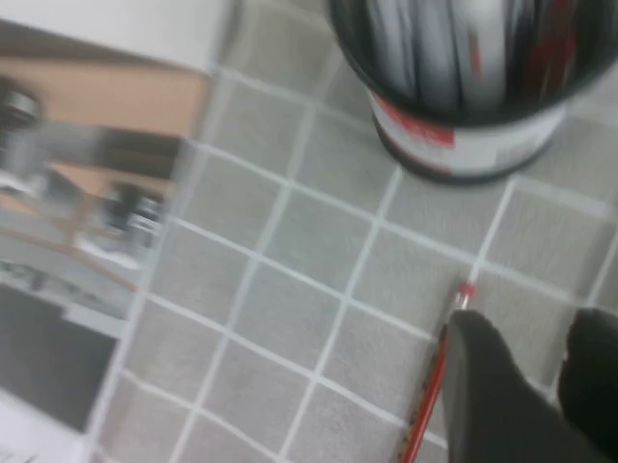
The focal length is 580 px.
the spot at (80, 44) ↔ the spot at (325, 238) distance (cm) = 17
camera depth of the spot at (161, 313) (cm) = 29
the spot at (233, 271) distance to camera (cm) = 29
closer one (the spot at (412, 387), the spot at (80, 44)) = spot at (412, 387)
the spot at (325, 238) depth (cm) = 28
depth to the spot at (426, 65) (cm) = 20
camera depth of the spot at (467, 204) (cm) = 27
